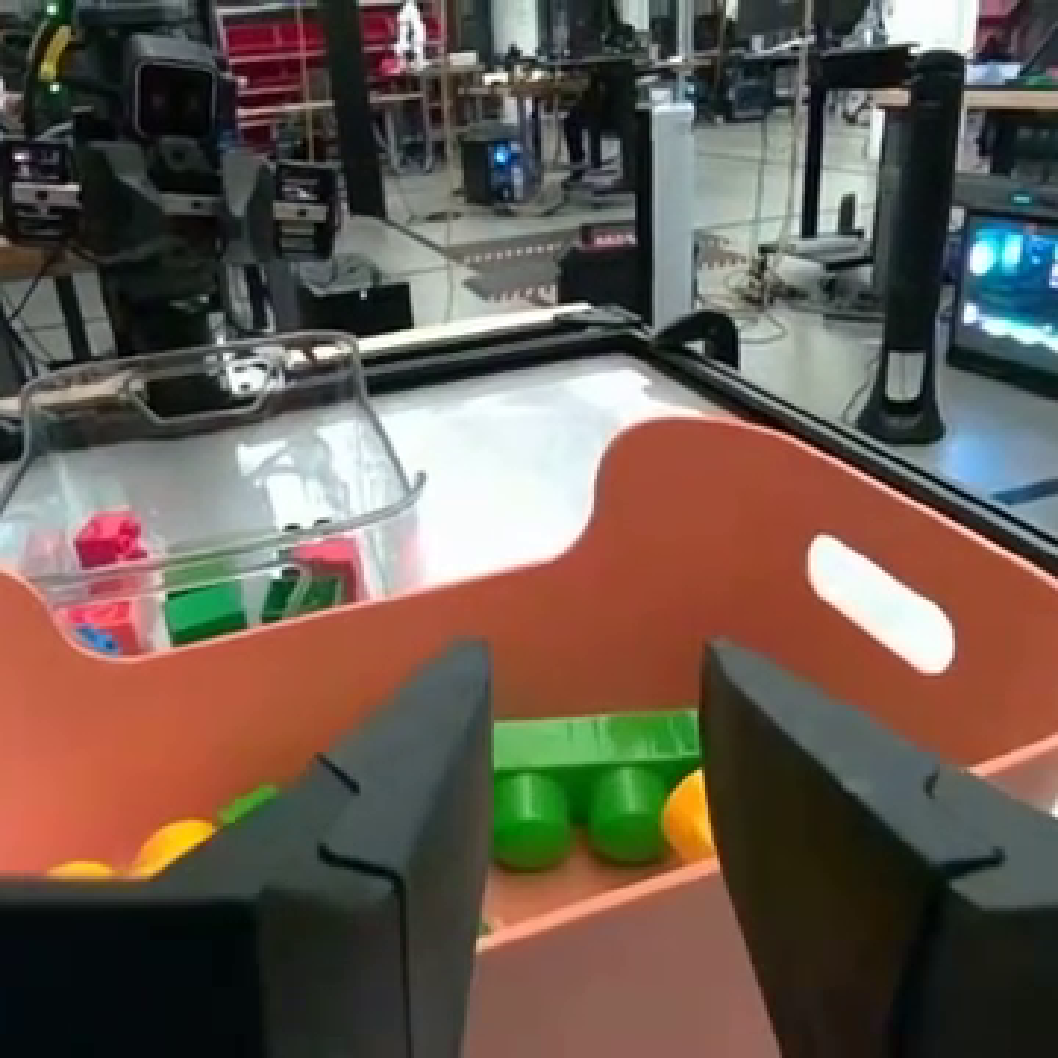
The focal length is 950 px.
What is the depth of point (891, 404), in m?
3.059
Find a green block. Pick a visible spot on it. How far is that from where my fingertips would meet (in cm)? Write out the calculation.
Where the fingertips would meet: at (589, 694), depth ≈ 10.9 cm
Green block: at (204, 612), depth ≈ 40.7 cm
Forward = object depth - fingertip depth = 40.7 - 10.9 = 29.8 cm
Right of the fingertips ≈ -13.6 cm
Down from the fingertips ≈ 1.6 cm
Straight-line distance = √(forward² + right² + down²) = √(29.8² + (-13.6)² + 1.6²) = 32.8 cm
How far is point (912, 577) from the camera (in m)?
0.254
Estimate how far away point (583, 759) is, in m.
0.291
